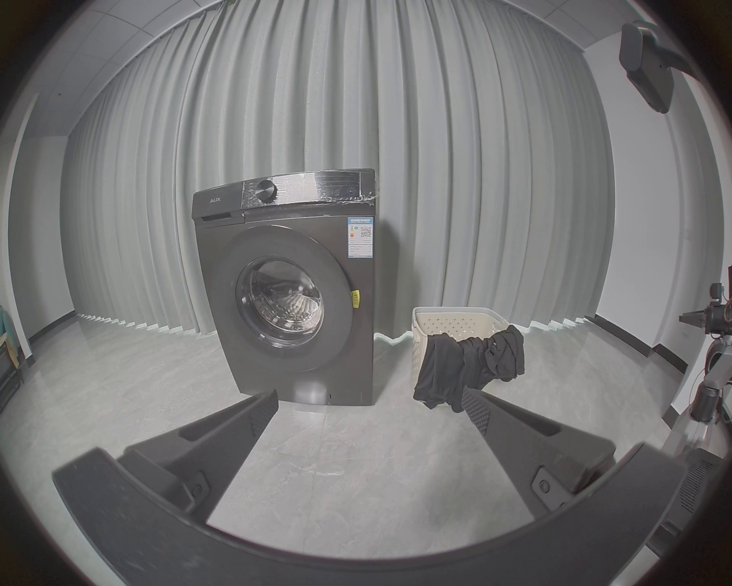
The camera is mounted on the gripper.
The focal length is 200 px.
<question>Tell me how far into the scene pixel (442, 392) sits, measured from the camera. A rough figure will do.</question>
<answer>Somewhere near 61 cm.</answer>
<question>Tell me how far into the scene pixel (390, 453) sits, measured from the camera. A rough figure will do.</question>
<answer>Somewhere near 55 cm.</answer>
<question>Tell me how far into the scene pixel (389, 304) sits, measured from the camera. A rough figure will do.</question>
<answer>Somewhere near 116 cm.</answer>
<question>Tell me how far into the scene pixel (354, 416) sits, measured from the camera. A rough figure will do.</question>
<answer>Somewhere near 69 cm.</answer>
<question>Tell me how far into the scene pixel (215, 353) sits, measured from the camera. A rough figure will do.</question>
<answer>Somewhere near 101 cm.</answer>
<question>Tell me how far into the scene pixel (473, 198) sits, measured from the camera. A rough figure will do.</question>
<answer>Somewhere near 94 cm.</answer>
